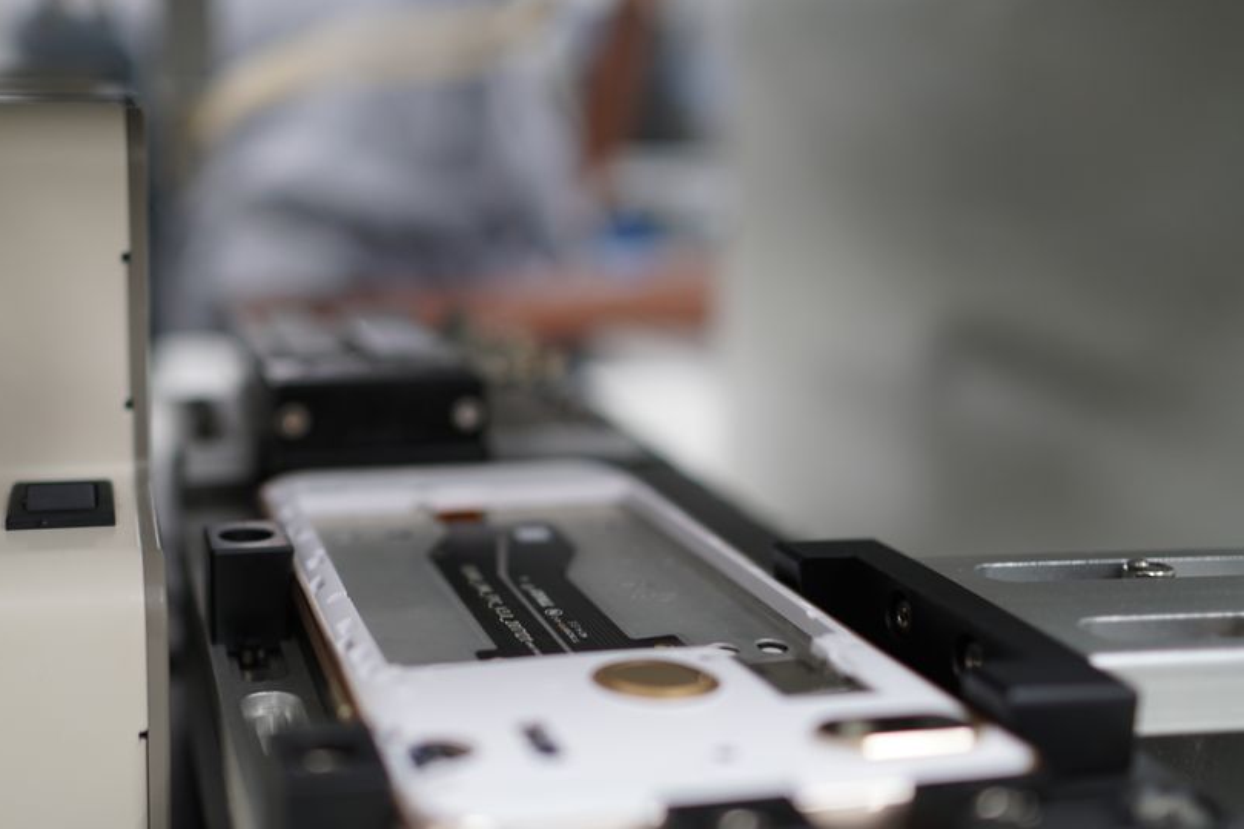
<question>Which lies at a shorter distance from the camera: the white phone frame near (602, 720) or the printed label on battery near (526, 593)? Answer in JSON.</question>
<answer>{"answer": "white phone frame"}</answer>
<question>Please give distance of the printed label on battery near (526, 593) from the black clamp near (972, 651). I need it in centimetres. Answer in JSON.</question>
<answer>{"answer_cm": 8.0}</answer>
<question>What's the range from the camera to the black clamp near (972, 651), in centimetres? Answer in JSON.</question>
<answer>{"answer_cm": 30.5}</answer>
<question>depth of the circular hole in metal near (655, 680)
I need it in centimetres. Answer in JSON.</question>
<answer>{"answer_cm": 29.4}</answer>
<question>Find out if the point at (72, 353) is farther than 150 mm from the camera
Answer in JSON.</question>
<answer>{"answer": true}</answer>
